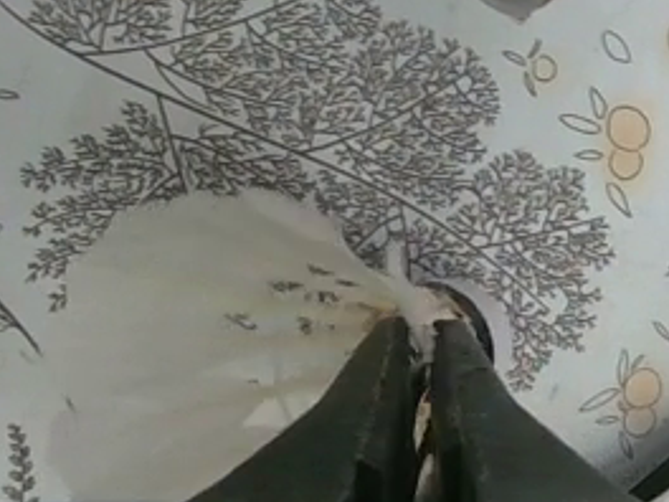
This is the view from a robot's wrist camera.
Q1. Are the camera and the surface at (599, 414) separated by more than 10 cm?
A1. yes

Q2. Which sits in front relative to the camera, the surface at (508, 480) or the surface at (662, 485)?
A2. the surface at (508, 480)

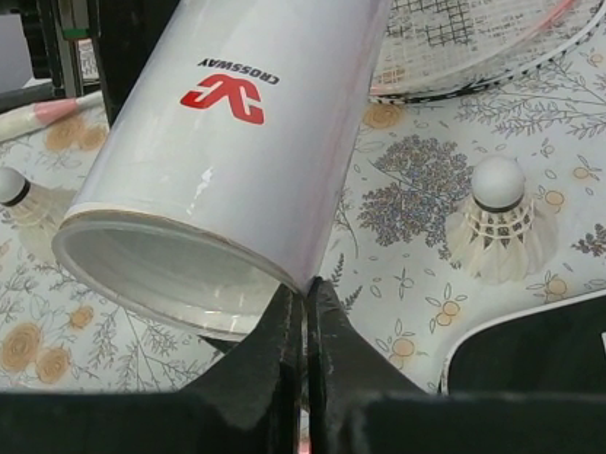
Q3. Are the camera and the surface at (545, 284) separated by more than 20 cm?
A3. yes

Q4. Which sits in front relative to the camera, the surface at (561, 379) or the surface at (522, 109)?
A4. the surface at (561, 379)

